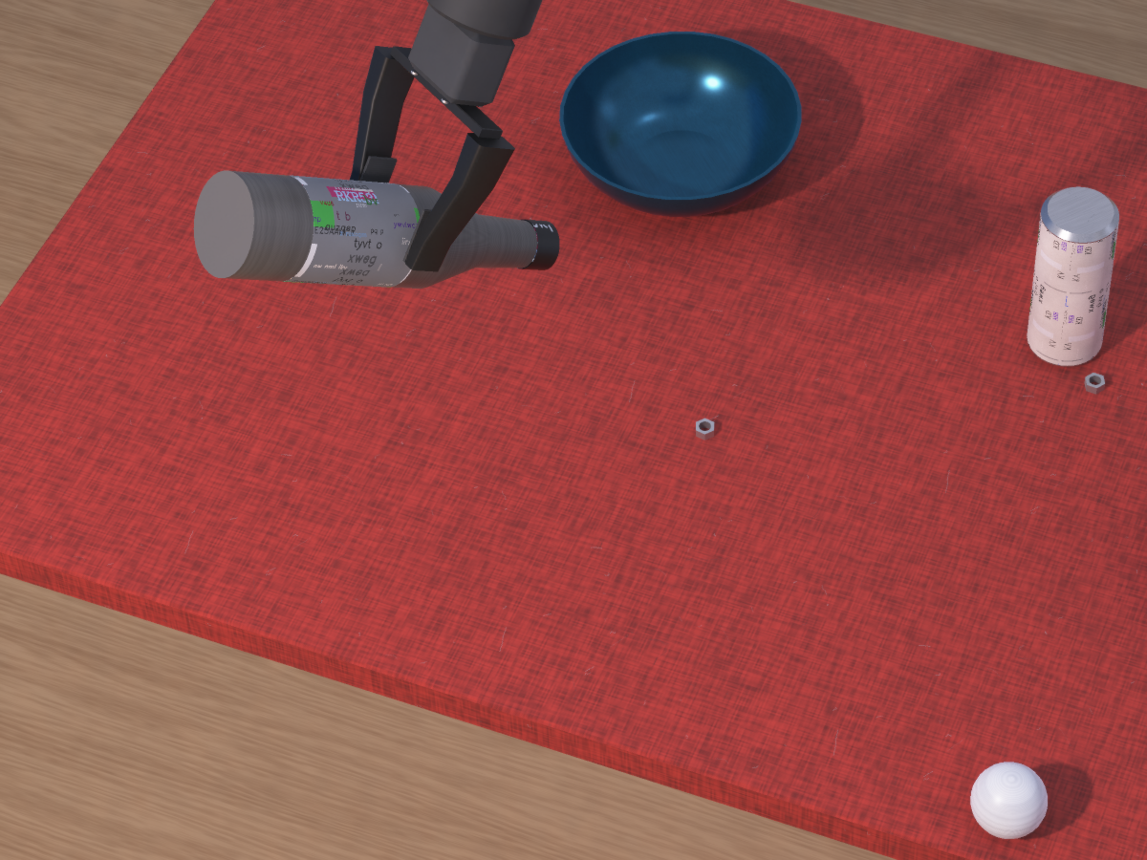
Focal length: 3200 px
Along the camera's viewing axis, the spot at pixel x=597, y=188 is 2.35 m out.
The real-world distance between the spot at pixel x=1057, y=208 and the bottle seen at x=346, y=232 is approximately 0.60 m.
Measured in 3D, the distance from the nut seen at x=1092, y=387 to the can seen at x=1072, y=275 is 0.10 m.
The can seen at x=1072, y=275 lies at roughly 2.19 m from the camera.
